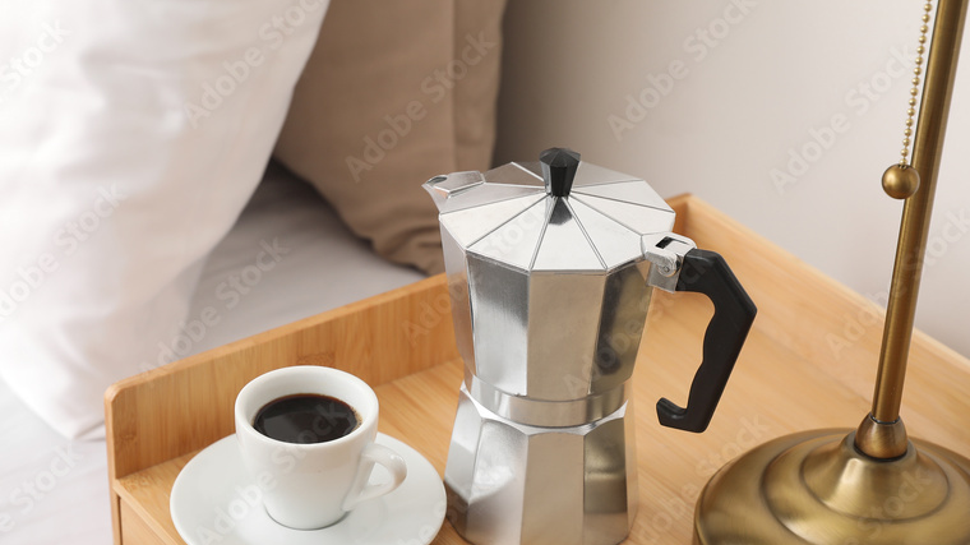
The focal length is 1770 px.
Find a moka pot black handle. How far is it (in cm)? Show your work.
Location: (715, 337)
Edge pixels: (696, 433), (720, 255)
Span in the image = sqrt((720 - 696)^2 + (433 - 255)^2) = 180 px
Actual span: about 7.8 cm
Distance from the camera = focal length * actual span / span in the image = 1770 * 7.8 / 180 = 76.7 cm
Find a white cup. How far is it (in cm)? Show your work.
Location: (318, 462)
Edge pixels: (259, 377), (355, 506)
Span in the image = sqrt((355 - 259)^2 + (506 - 377)^2) = 161 px
Actual span: about 7.5 cm
Distance from the camera = focal length * actual span / span in the image = 1770 * 7.5 / 161 = 82.5 cm
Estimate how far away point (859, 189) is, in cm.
106.3
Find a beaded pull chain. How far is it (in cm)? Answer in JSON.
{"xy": [905, 172], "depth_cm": 74.7}
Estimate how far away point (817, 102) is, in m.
1.072
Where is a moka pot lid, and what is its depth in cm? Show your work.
Location: (552, 215)
Edge pixels: (439, 207), (671, 222)
Span in the image = sqrt((671 - 439)^2 + (222 - 207)^2) = 232 px
Actual span: about 10.3 cm
Distance from the camera = focal length * actual span / span in the image = 1770 * 10.3 / 232 = 78.6 cm
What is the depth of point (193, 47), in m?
0.987
